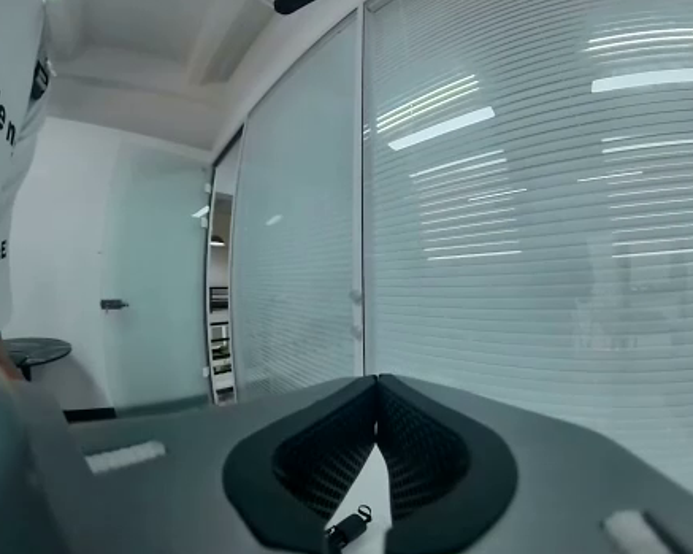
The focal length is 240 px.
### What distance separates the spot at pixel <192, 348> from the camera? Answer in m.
2.54 m

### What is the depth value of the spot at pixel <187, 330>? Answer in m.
2.52 m

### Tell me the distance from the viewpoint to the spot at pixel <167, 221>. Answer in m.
2.36 m

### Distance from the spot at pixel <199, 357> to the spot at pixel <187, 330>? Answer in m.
0.34 m

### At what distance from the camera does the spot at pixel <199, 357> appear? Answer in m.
2.58 m

